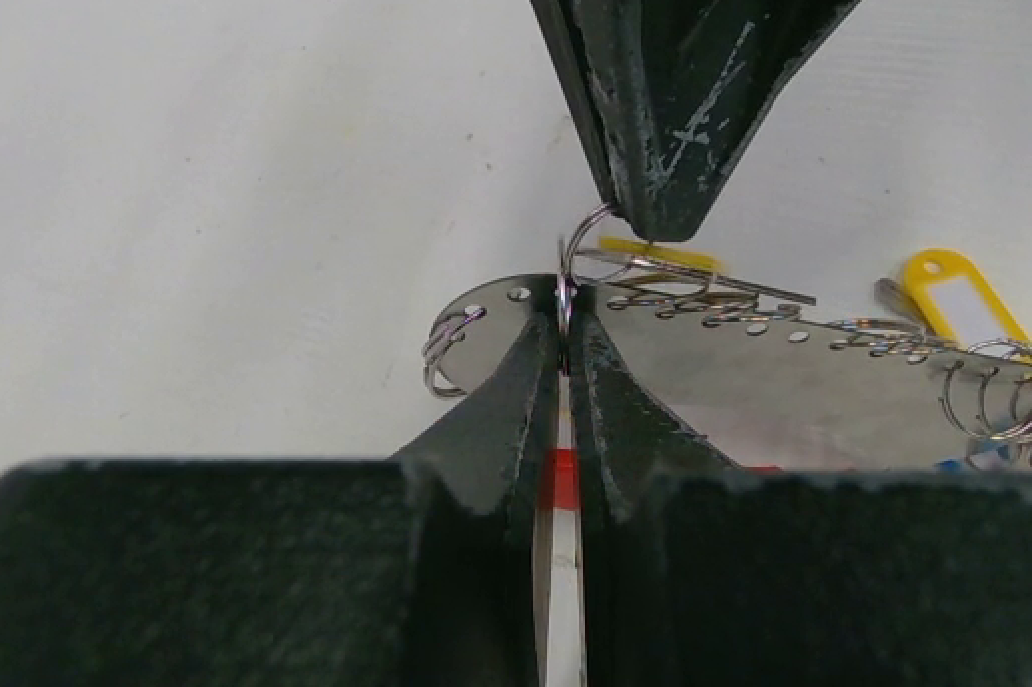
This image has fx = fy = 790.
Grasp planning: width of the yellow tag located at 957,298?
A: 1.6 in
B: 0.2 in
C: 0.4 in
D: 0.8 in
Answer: D
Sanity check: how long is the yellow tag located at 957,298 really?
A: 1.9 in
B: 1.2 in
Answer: B
